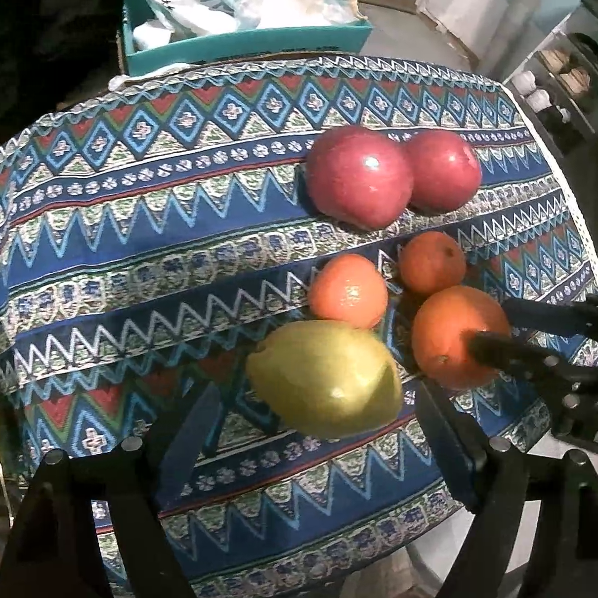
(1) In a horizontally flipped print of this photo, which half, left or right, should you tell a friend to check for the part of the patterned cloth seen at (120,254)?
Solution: right
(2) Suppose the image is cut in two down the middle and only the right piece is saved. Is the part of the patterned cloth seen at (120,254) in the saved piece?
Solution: no
